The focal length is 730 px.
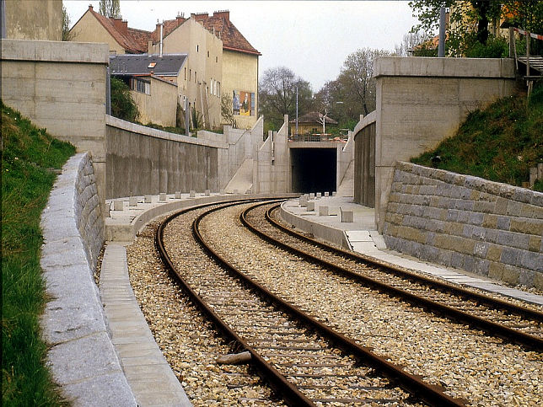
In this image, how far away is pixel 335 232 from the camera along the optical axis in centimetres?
2147

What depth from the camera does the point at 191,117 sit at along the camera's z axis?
2923 inches

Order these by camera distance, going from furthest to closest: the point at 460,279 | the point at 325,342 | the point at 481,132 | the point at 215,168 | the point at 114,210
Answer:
the point at 215,168, the point at 114,210, the point at 481,132, the point at 460,279, the point at 325,342

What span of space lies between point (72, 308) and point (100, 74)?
15391 mm

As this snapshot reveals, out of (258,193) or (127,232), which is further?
(258,193)

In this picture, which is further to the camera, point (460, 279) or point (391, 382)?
point (460, 279)

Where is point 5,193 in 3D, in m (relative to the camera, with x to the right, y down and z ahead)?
(-4.44, -0.17, 12.14)

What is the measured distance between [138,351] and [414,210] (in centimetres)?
1145

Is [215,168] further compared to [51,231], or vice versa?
[215,168]

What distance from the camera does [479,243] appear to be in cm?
1462

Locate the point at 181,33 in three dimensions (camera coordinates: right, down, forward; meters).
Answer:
(-9.44, -17.91, 76.50)

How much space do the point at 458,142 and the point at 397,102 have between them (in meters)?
2.08

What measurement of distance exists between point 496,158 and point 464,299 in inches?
307

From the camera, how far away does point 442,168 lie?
19641mm

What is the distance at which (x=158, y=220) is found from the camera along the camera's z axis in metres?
29.7

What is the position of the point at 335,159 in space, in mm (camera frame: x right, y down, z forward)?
(6749, -4648, 77125)

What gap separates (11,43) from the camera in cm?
2086

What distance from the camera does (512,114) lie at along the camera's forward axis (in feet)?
66.9

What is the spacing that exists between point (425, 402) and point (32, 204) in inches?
315

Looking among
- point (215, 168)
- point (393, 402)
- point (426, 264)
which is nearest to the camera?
point (393, 402)

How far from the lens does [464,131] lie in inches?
827

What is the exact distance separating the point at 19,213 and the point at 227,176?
50.1 metres

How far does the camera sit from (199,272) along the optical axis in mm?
14992
